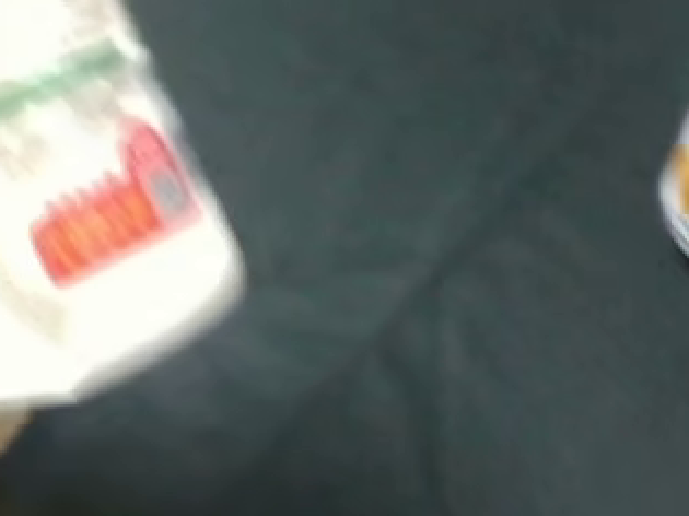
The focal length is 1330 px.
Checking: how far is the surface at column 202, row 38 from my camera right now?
Approx. 481 millimetres
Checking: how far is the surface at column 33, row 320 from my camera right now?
Approx. 204 millimetres
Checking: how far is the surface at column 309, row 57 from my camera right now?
Approx. 480 millimetres
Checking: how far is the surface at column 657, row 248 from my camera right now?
Approx. 448 millimetres
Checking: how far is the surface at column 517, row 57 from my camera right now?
Approx. 484 millimetres
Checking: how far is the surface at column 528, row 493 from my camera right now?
Approx. 403 millimetres
